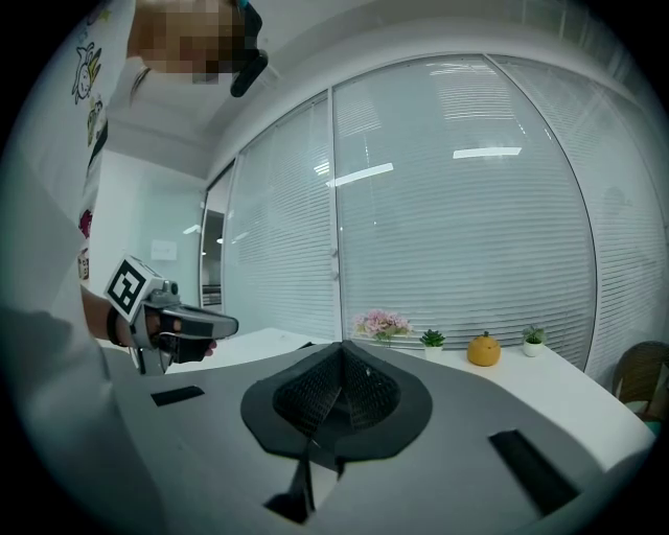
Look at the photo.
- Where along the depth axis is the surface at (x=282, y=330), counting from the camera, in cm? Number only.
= 74.2
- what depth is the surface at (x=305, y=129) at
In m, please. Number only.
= 0.823
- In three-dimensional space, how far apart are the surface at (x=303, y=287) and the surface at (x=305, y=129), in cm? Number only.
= 99.5
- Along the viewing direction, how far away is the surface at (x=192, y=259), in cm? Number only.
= 151.8
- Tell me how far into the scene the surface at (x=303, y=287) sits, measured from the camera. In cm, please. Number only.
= 72.2
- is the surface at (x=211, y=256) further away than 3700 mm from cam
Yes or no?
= No.
